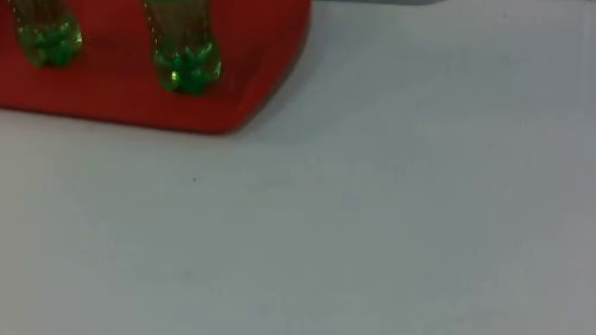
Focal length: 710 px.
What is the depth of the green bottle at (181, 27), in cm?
60.3
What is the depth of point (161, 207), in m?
0.563
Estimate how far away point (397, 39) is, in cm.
67.5
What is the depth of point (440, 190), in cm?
54.3
